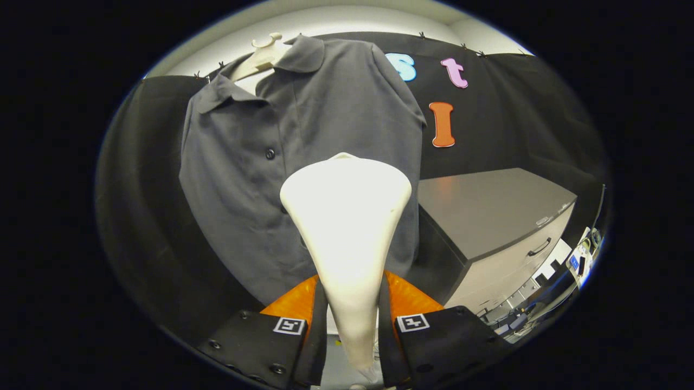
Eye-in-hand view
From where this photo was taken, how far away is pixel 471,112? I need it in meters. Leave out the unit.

0.569

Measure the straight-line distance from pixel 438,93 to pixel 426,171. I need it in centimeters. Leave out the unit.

41.5

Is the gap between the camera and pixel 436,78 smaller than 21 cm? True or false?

false

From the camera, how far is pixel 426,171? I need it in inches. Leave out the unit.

28.5

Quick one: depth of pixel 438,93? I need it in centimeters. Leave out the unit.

53.9

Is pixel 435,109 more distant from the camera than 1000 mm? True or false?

false

